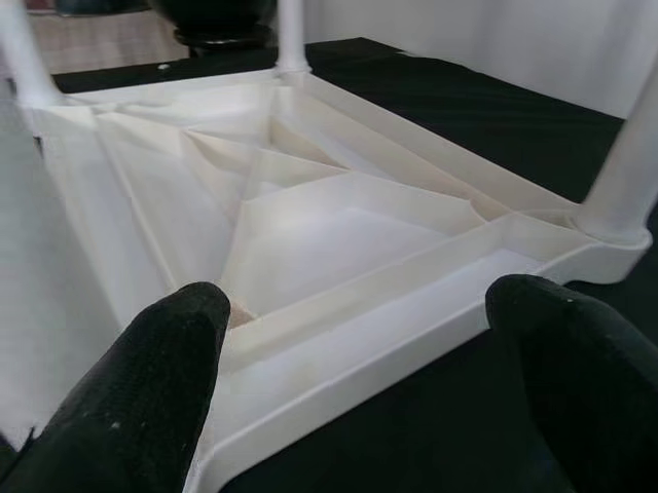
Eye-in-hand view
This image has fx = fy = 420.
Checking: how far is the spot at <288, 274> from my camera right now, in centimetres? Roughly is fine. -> about 26 cm
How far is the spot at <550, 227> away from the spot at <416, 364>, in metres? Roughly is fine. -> about 0.14 m
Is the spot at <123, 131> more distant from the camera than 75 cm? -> no
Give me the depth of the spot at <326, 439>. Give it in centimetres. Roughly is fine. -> about 19 cm
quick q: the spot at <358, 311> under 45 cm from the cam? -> yes
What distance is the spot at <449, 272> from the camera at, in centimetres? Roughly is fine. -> about 25 cm
